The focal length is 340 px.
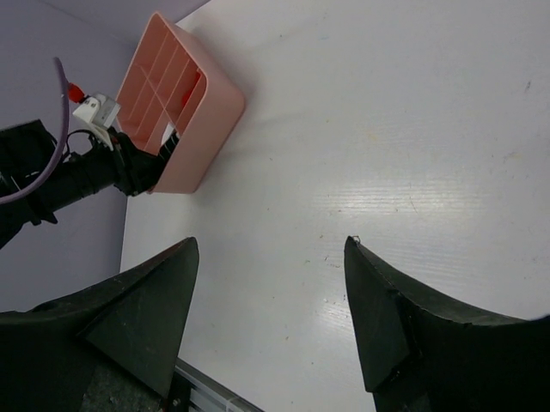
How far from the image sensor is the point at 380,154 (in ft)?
1.274

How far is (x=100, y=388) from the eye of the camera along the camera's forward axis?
72 millimetres

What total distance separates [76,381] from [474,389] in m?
0.071

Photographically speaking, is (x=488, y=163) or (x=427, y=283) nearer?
(x=488, y=163)

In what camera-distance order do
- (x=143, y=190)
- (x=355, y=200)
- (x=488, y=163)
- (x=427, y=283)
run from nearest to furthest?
(x=488, y=163)
(x=427, y=283)
(x=355, y=200)
(x=143, y=190)

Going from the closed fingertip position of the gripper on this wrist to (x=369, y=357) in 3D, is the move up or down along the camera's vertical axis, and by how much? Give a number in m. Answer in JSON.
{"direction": "down", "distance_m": 0.028}

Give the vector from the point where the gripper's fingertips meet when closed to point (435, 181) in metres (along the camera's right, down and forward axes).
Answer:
(0.162, -0.042, 0.194)

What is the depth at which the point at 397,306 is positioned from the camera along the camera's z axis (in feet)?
0.254

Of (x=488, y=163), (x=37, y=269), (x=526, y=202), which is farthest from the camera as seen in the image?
(x=37, y=269)

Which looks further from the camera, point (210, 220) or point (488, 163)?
point (210, 220)

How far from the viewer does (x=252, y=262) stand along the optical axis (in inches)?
20.24

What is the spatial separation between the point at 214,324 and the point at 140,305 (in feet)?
1.667

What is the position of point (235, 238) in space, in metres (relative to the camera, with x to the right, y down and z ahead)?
(-0.074, 0.055, 0.545)

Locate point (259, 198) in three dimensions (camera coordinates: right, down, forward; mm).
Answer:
(-35, -9, 519)

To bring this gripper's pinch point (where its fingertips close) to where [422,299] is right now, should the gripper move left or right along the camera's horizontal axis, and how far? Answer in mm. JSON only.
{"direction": "right", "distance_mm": 39}

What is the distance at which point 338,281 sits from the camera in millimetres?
409

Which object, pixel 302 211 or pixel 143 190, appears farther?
pixel 143 190

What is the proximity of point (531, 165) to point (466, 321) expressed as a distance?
0.297 m

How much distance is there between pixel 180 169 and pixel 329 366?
0.378 metres

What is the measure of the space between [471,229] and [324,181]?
0.182 meters

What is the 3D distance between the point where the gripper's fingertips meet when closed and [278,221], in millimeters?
338

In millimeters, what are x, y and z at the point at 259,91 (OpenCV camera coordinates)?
(-35, -181, 541)

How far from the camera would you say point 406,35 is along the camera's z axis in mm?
379

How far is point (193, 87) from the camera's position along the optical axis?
60.1 centimetres

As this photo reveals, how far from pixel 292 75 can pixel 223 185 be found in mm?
215

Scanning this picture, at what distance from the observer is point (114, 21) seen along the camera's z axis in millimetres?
780

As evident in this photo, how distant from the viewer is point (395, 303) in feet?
0.261
